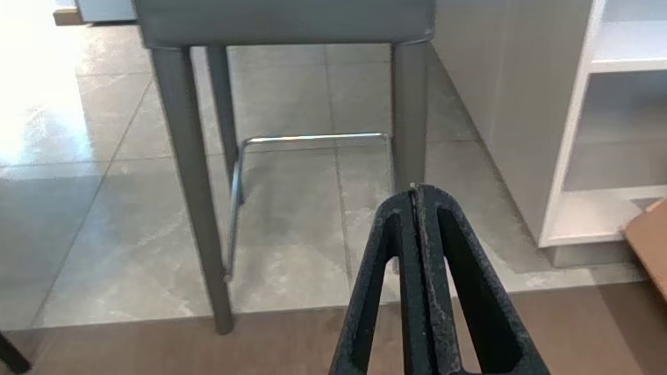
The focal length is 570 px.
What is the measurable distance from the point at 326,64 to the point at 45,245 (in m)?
1.20

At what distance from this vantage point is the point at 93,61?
2.25 metres

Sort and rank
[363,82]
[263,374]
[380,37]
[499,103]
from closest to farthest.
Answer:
1. [380,37]
2. [263,374]
3. [499,103]
4. [363,82]

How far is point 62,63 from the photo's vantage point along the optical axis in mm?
2243

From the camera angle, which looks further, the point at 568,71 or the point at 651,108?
the point at 651,108

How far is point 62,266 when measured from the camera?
1.27 m

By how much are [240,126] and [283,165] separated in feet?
0.91

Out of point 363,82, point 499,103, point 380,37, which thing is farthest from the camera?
point 363,82

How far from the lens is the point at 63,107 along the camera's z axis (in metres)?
1.93

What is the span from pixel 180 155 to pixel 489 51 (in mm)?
813

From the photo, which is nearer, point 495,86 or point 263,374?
point 263,374

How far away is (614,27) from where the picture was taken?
99.2 centimetres

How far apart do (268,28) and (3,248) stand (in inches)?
36.97

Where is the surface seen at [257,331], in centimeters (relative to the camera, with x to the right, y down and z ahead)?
(-14.5, 27.7, 108.4)

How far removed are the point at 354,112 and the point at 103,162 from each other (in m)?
0.75

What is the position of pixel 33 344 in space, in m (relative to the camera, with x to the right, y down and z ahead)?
(-0.566, 0.299, 1.087)

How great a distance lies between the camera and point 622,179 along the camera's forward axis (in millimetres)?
1228

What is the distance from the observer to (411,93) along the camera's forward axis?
32.51 inches

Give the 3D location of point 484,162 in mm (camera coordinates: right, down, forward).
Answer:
(416, -70, 1546)

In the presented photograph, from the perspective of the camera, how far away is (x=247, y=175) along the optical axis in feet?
5.08

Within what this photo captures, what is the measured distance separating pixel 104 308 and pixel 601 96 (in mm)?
1196

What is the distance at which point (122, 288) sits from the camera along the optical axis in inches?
47.31

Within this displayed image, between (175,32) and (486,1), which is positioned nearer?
(175,32)
